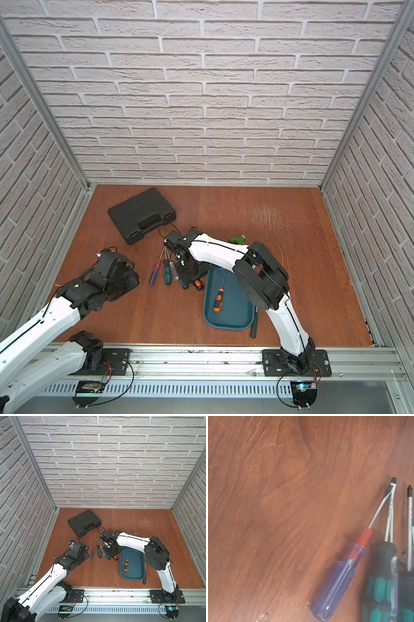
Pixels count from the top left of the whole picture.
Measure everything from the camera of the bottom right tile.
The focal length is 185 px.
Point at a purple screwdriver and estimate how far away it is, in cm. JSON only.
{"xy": [337, 583], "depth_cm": 18.9}
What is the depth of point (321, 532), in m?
0.200
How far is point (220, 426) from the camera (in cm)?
16.3
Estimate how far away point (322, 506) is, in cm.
20.1
